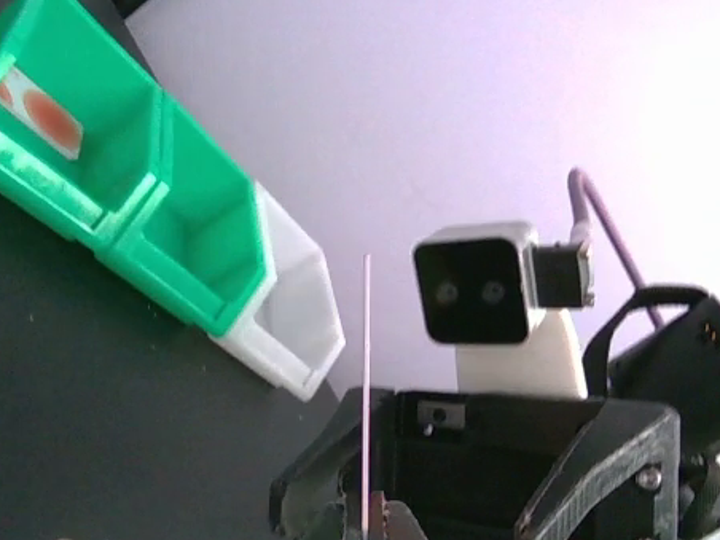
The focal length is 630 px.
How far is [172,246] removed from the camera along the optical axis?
57.1 centimetres

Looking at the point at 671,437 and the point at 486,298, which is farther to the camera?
the point at 486,298

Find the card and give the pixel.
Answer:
[368,375]

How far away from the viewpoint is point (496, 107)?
73.7 centimetres

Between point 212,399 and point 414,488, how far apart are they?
0.330 metres

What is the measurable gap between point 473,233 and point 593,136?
55.3cm

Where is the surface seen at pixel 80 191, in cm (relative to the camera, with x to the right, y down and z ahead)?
(-18.3, -5.1, 41.3)

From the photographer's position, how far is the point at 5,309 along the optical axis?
35.9cm

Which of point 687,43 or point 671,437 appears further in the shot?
point 687,43

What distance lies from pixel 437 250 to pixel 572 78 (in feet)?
1.882

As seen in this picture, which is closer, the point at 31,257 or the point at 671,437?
the point at 671,437

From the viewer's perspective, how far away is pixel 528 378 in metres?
0.220

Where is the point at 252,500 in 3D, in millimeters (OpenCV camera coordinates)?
(-81, 174, 460)

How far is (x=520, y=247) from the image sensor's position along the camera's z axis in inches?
8.26

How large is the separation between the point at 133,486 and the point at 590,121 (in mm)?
599

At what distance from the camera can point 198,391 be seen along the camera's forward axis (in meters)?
0.481

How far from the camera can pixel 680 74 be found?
0.684 metres

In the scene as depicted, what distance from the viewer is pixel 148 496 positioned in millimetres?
373
